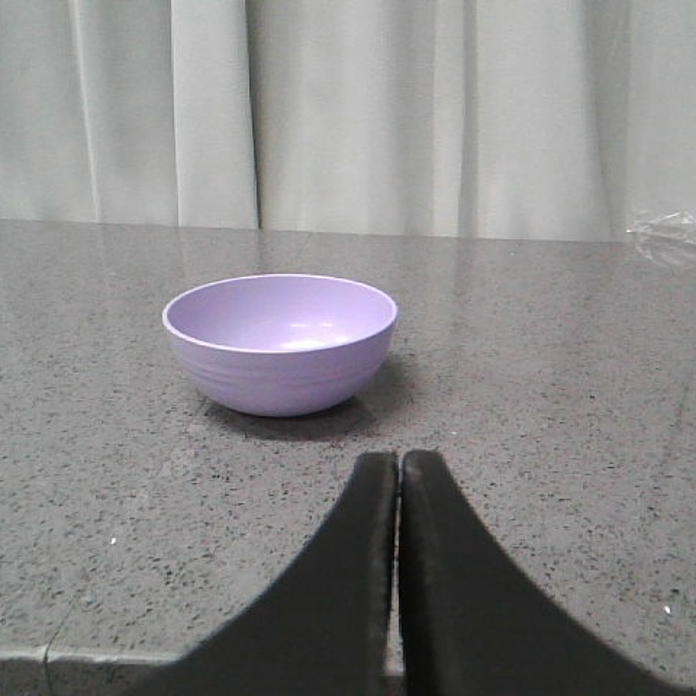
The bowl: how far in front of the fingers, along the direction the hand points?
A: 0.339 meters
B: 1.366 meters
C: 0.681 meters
A
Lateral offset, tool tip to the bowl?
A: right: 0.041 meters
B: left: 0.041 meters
B
